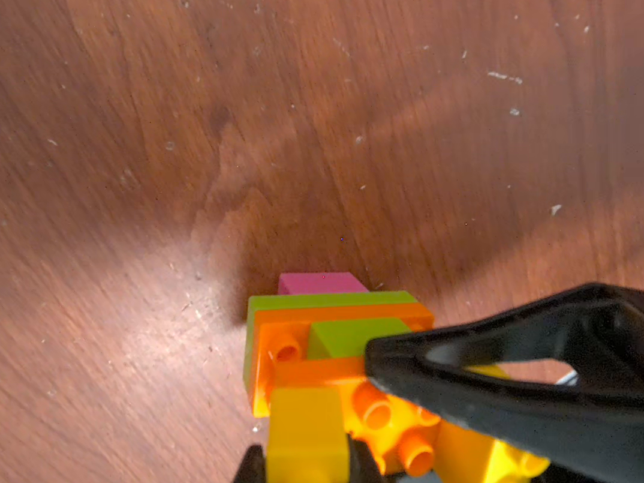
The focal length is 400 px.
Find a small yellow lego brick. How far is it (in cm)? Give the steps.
Pixel: (307, 449)
Edge pixels: (267, 481), (348, 481)
Span in the image = 348 - 267 = 81 px
Actual span ≈ 1.4 cm
Depth = focal length * actual span / span in the image = 400 * 1.4 / 81 = 6.9 cm
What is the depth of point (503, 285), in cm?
20.4
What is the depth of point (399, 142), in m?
0.163
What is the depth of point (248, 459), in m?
0.074
